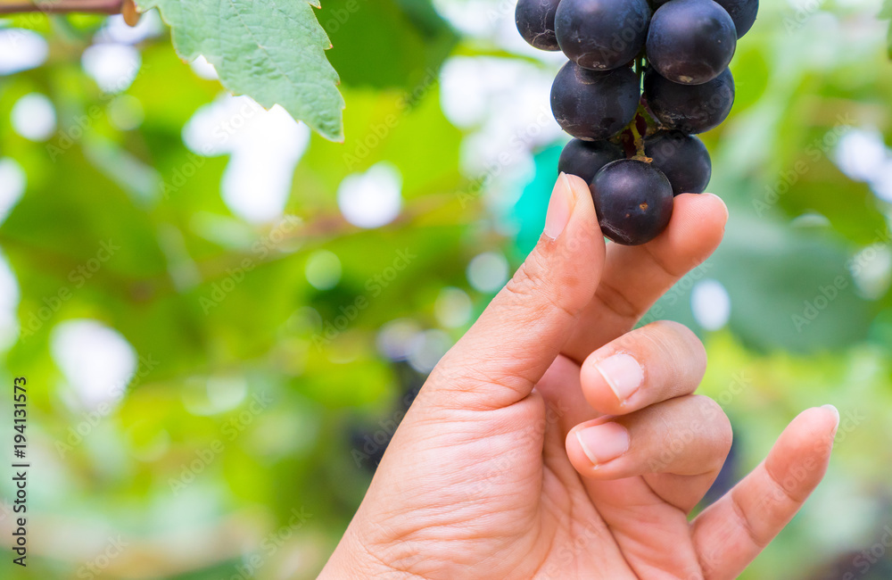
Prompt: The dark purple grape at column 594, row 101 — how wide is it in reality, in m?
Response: 0.022 m

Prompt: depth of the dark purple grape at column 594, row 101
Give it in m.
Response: 0.204 m

